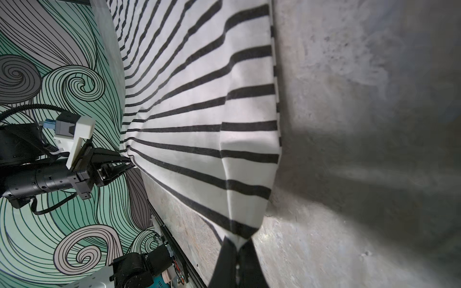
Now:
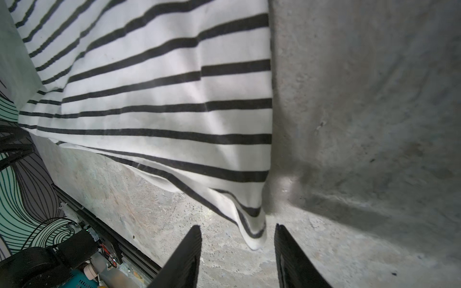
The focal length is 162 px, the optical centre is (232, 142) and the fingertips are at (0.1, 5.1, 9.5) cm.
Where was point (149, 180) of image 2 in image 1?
[203, 223]
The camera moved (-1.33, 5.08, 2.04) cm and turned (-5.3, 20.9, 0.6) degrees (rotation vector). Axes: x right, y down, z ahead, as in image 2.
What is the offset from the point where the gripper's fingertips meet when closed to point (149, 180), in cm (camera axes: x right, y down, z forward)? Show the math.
Same point in image 1: (203, 223)
Lens distortion: small, but non-square pixels can throw off triangulation
Depth by eye ≈ 16.9 cm
Right of the camera ≈ -8.7 cm
Down from the camera ≈ 3.7 cm
Offset = (right, down, depth) - fingertips = (-8.7, 3.7, 16.9) - (0.1, 5.1, 9.5) = (-8.8, -1.4, 7.4) cm
Would closing now pinch that exact spot? no
